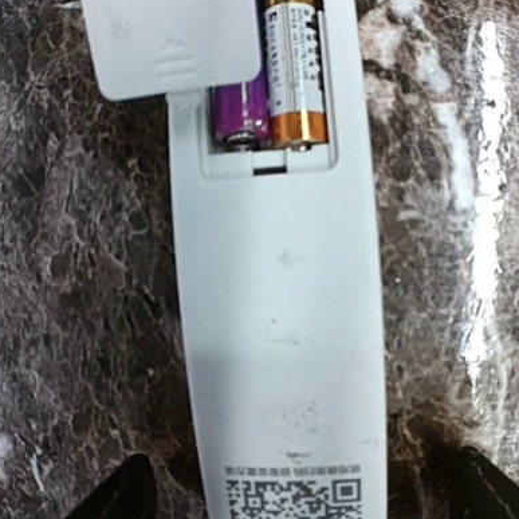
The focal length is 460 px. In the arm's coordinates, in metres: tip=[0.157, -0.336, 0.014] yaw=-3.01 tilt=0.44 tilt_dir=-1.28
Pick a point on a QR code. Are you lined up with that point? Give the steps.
QR code: at (282, 516)
Spot straight below the gripper: (304, 477)
Gap right in the image ≈ -0.003 m
Gap up in the image ≈ 0.000 m
Image right, in the arm's axes = (cos(yaw), sin(yaw)) = (cos(-3.01), sin(-3.01)) = (-0.991, -0.131)
Image up, in the arm's axes = (-sin(yaw), cos(yaw)) = (0.131, -0.991)
Move = gap right × image right + gap up × image up = -0.003 × (-0.991, -0.131) + 0.000 × (0.131, -0.991) = (0.003, 0.000) m
Goal = tip + move = (0.157, -0.336) + (0.003, 0.000) = (0.160, -0.336) m
Length of the move = √(0.003² + 0.000²) = 0.003 m
Lined up (within 0.02 m)? 0.003 < 0.02, so yes
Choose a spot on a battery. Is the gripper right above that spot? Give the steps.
Battery: at (297, 98)
Spot straight below the gripper: (304, 477)
Gap right in the image ≈ 0.002 m
Gap up in the image ≈ 0.076 m
Image right, in the arm's axes = (cos(yaw), sin(yaw)) = (cos(-3.01), sin(-3.01)) = (-0.991, -0.131)
Image up, in the arm's axes = (-sin(yaw), cos(yaw)) = (0.131, -0.991)
Move = gap right × image right + gap up × image up = 0.002 × (-0.991, -0.131) + 0.076 × (0.131, -0.991) = (0.008, -0.076) m
Goal = tip + move = (0.157, -0.336) + (0.008, -0.076) = (0.165, -0.412) m
Length of the move = √(0.008² + (-0.076)²) = 0.076 m
Lined up (within 0.02 m)? 0.076 ≥ 0.02, so no
